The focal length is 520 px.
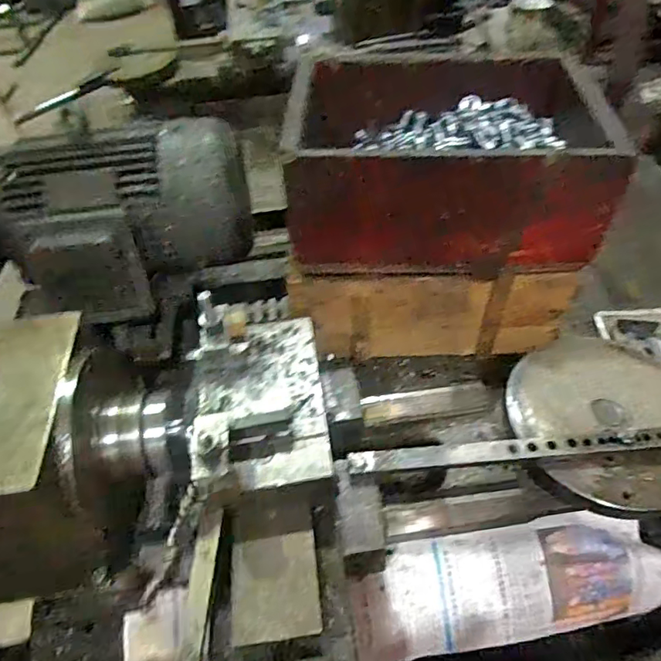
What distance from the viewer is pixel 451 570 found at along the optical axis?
534 mm

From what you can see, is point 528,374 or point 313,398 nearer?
point 313,398

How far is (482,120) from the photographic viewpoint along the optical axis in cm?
65.0

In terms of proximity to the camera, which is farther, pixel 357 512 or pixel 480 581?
pixel 480 581

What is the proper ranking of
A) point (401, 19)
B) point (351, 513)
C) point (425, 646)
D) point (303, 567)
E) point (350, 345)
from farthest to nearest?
point (401, 19)
point (350, 345)
point (425, 646)
point (351, 513)
point (303, 567)

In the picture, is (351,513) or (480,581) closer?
(351,513)

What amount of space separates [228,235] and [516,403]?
0.410 m

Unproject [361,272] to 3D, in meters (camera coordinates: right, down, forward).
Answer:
(0.038, -0.072, 0.647)

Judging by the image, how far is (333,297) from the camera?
0.669m

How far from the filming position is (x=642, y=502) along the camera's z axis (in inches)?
18.38

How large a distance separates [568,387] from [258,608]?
36.2 centimetres

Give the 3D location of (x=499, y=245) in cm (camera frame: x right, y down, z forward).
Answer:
(19.0, -9.5, 58.4)

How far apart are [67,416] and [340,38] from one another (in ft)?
3.551

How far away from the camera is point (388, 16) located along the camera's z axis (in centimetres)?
113.7

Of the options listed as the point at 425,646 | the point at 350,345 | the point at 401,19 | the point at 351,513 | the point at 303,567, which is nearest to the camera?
the point at 303,567

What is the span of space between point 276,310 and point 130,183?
9.48 inches

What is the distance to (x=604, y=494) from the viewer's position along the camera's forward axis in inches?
18.51

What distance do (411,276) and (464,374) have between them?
172 millimetres

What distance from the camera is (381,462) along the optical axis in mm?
483

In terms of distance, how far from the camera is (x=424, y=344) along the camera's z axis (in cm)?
72.2

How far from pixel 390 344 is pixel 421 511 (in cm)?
27.5

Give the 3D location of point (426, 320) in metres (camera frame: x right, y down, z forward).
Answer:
(0.127, -0.014, 0.689)

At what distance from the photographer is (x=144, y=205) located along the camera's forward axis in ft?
2.080
